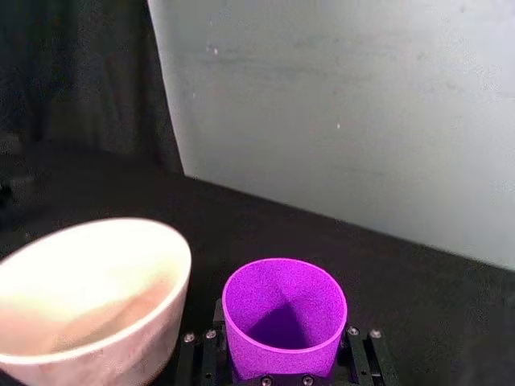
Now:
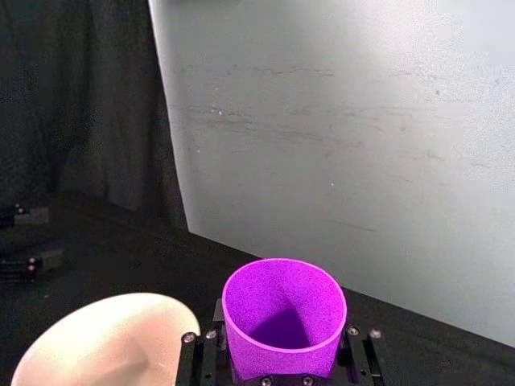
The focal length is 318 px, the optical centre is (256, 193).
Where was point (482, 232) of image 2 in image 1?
[502, 170]
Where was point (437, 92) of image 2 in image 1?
[460, 9]
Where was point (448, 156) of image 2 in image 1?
[470, 85]
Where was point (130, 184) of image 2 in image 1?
[123, 134]
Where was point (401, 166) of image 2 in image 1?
[416, 101]
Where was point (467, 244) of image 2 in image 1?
[484, 185]
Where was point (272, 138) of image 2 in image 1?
[272, 77]
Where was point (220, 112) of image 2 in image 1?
[215, 51]
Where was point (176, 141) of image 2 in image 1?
[170, 87]
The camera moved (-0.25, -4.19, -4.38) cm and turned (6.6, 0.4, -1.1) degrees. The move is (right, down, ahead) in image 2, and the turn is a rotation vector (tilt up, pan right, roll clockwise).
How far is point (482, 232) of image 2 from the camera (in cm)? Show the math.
Match in image 1: (502, 170)
Lens distortion: small
With the camera's turn undone = (502, 170) rotated by (-6.6, -0.4, 1.1) degrees = (498, 211)
Disparity in y = 211 - 232 = -21 px
Pixels from centre = 211 - 193 = 18 px
Depth = (focal length * move down - pixels from centre * move ahead) / disparity = (318 * (-4.19) - 18 * (-4.38)) / (-21) = (-1332.42 - (-78.84)) / (-21) = -1253.58 / (-21) = 59.7 cm
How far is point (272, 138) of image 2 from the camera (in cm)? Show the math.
Match in image 1: (272, 77)
Lens distortion: small
With the camera's turn undone = (272, 77) rotated by (-6.6, -0.4, 1.1) degrees = (271, 117)
Disparity in y = 117 - 138 = -21 px
Pixels from centre = 117 - 193 = -76 px
Depth = (focal length * move down - pixels from centre * move ahead) / disparity = (318 * (-4.19) - (-76) * (-4.38)) / (-21) = (-1332.42 - 332.88) / (-21) = -1665.3 / (-21) = 79.3 cm
